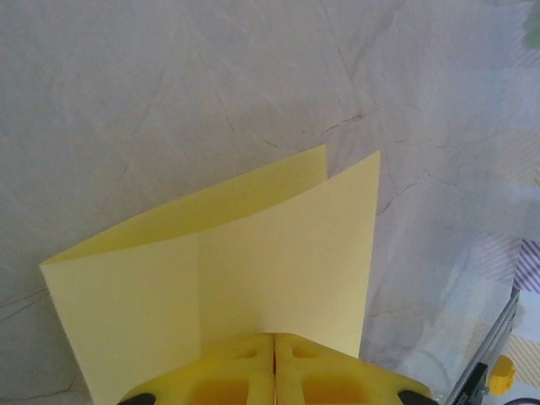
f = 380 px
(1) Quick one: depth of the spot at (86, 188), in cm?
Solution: 7.8 cm
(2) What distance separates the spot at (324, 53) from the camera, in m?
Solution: 0.127 m
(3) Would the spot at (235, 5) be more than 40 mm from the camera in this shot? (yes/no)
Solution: yes
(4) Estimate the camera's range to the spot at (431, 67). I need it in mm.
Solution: 193 mm
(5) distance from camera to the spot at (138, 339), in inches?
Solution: 3.6 in
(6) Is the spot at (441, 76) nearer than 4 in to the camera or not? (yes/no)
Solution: no
